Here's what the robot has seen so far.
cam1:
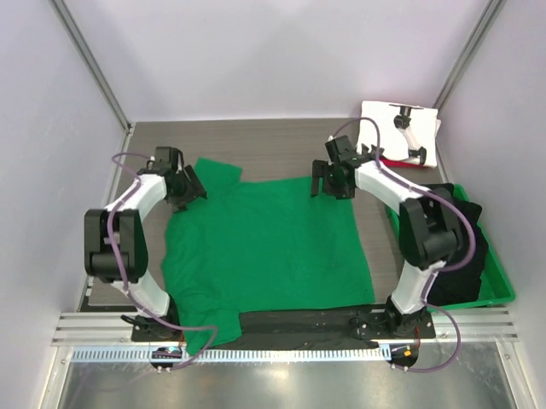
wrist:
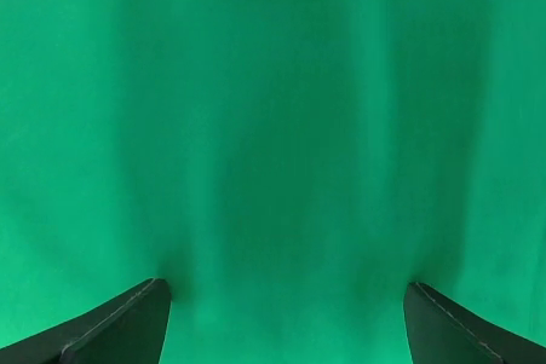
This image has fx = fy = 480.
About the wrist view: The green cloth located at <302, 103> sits one hundred thirty-four millimetres from the camera.
